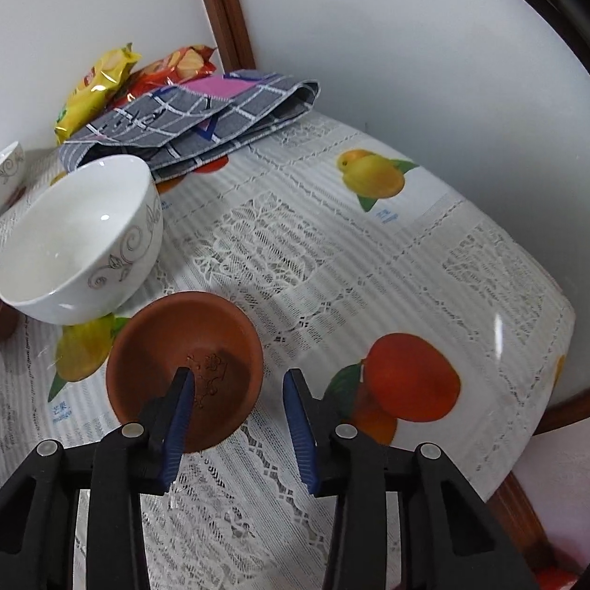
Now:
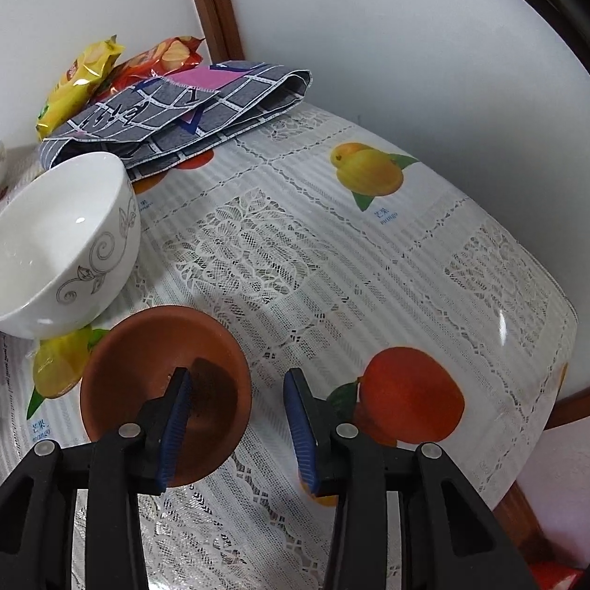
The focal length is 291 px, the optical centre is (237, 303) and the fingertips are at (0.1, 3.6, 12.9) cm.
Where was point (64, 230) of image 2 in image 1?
[90, 226]
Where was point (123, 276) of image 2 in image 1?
[146, 268]
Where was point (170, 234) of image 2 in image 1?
[189, 232]
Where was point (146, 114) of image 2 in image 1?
[163, 121]
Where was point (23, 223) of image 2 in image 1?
[51, 218]
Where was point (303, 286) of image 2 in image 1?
[311, 278]
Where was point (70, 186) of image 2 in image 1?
[98, 185]
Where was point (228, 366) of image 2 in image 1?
[241, 349]
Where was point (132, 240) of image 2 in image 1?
[156, 235]
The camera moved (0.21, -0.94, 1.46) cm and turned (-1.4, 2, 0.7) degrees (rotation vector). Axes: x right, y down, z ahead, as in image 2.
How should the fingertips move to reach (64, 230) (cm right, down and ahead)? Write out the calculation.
Match in image 1: (90, 226)
Lens distortion: too large to triangulate
Depth ≈ 17.4 cm
Right of the camera ≈ -12.3 cm
Down from the camera ≈ -5.1 cm
Offset = (right, down, depth) - fingertips = (-12.3, -5.1, 17.4) - (0.1, 3.6, 12.9) = (-12.4, -8.7, 4.5) cm
Is that point where the fingertips would close? no
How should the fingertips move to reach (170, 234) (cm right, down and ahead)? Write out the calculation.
Match in image 1: (189, 232)
Lens distortion: small
Without the rotation = (189, 232) rotated by (1.4, -2, -0.7) degrees = (177, 225)
Disparity in y = 225 - 234 = -9 px, too small to triangulate
Depth ≈ 18.0 cm
Right of the camera ≈ -4.4 cm
Down from the camera ≈ -4.4 cm
Offset = (right, down, depth) - fingertips = (-4.4, -4.4, 18.0) - (0.1, 3.6, 12.9) = (-4.5, -8.0, 5.1) cm
Is that point where the fingertips would close? no
